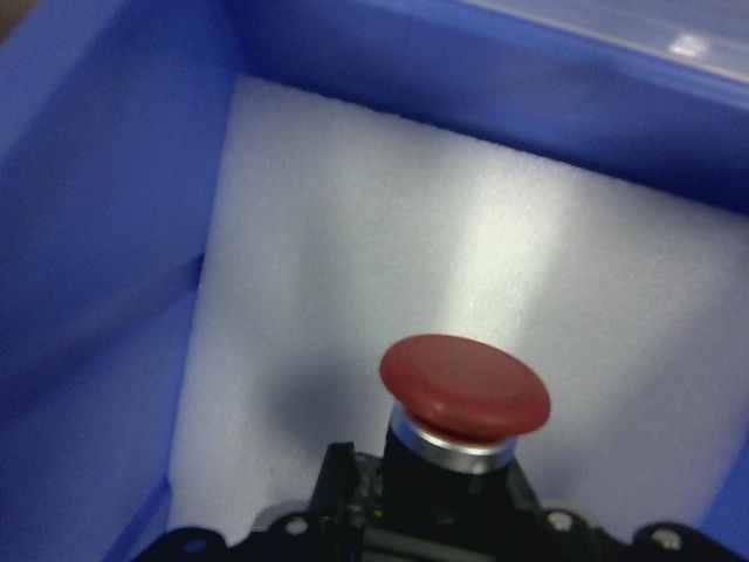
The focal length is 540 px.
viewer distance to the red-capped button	12.7 cm.
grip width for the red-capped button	4.1 cm.
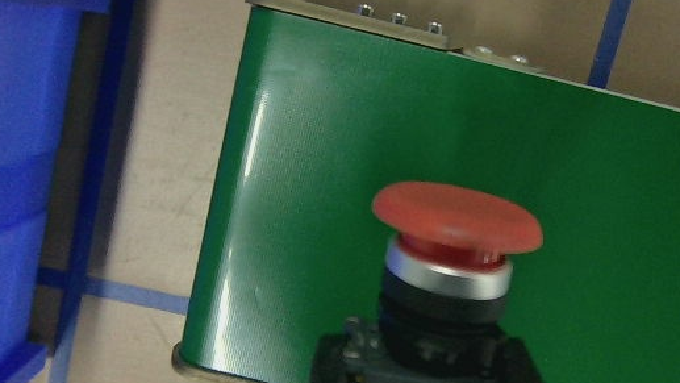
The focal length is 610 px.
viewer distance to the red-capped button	15.3 cm.
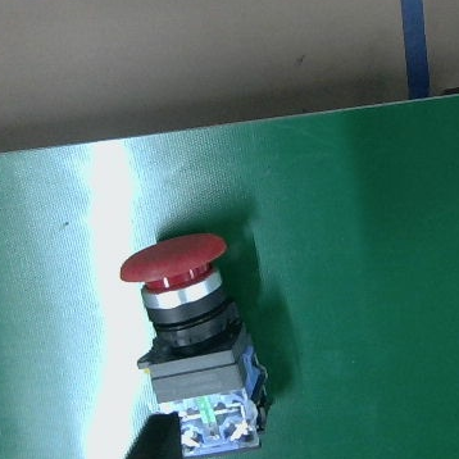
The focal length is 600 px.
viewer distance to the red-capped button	21.3 cm.
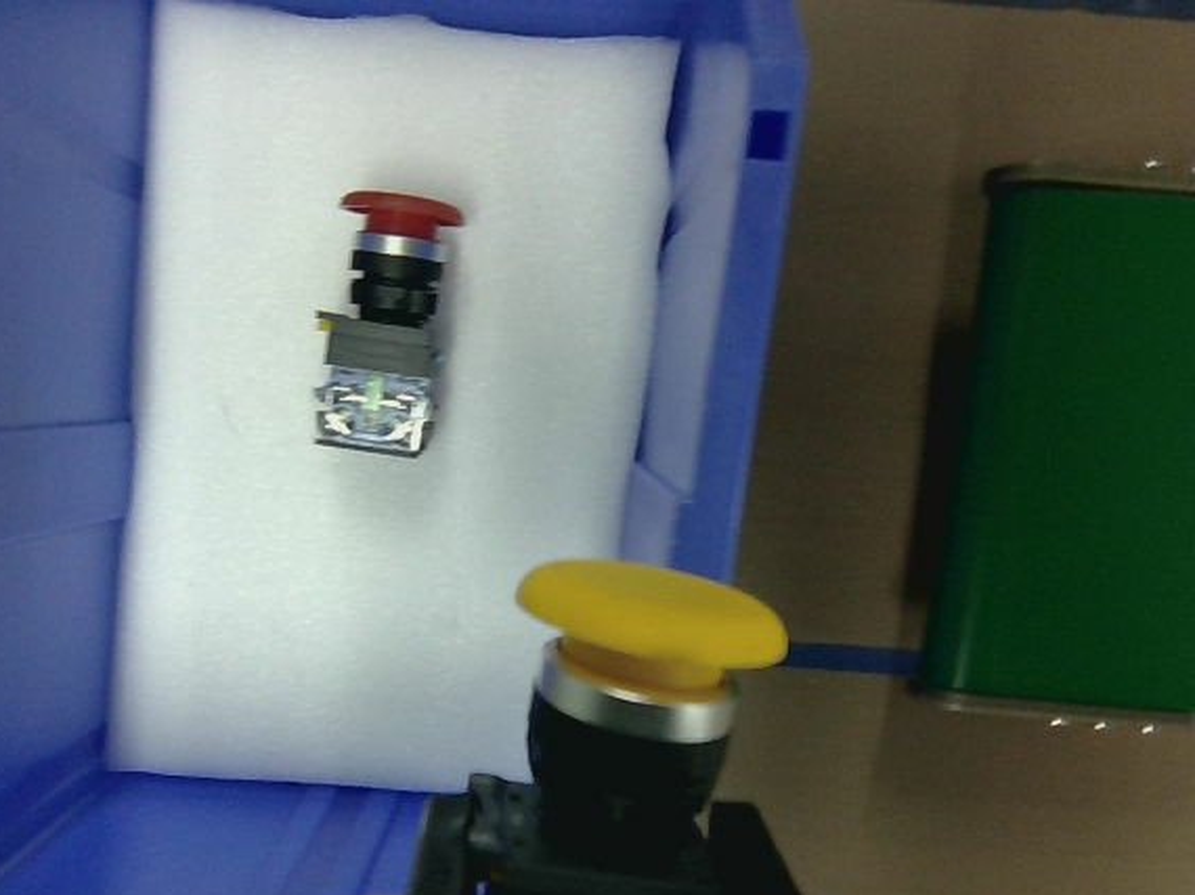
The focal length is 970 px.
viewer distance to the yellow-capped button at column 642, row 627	13.8 cm.
